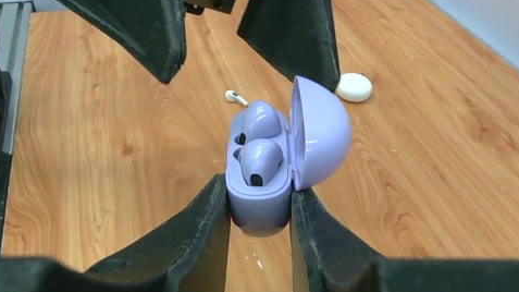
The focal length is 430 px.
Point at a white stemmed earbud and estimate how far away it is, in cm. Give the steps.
Pixel: (259, 156)
Edge pixels: (256, 140), (267, 182)
Apparent size = √((267 − 256)² + (182 − 140)²) = 43 px
True size ≈ 1.3 cm
Distance from the camera = focal length × true size / apparent size = 430 × 1.3 / 43 = 13.0 cm
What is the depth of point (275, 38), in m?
0.20
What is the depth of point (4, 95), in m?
0.49
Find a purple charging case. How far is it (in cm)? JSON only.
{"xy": [316, 144], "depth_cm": 12.1}
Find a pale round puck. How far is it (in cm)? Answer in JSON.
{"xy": [354, 87], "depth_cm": 55.9}
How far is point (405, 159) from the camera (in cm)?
49.3
